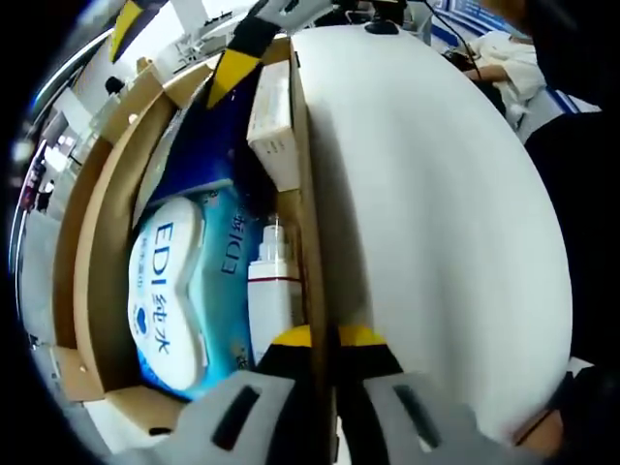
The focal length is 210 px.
Q: What's the range from the camera to the small cream carton near (273, 121)? Answer in a sentence.
A: In camera coordinates, the small cream carton near (273, 121) has a depth of 4.3 in.
Q: Is it more than 2.1 in from the camera to the white bottle near (272, 291)?
A: yes
Q: Tell me how far into the scene the white counter near (436, 212) sits, measured from the camera. Answer in a sentence.
A: Along the camera's viewing axis, the white counter near (436, 212) is 6.2 in out.
Q: I need to know: is pixel (222, 290) over 8 in from the camera?
A: no
Q: Any idea how far the white bottle near (272, 291) is from the small cream carton near (273, 121)? Answer in a sentence.
A: From the white bottle near (272, 291) to the small cream carton near (273, 121) it is 4.0 in.
Q: Please determine how far apart pixel (213, 276) and the white counter near (436, 212) are. Answer in a sentence.
A: Between pixel (213, 276) and the white counter near (436, 212), the distance is 6.9 in.
Q: Measure how far pixel (171, 186) and pixel (259, 315) are from each other. Answer in a sentence.
A: The straight-line distance between pixel (171, 186) and pixel (259, 315) is 4.3 in.
Q: Guess how far pixel (197, 305) is from the lens. Answer in a sentence.
A: Pixel (197, 305) has a depth from the camera of 3.3 in.
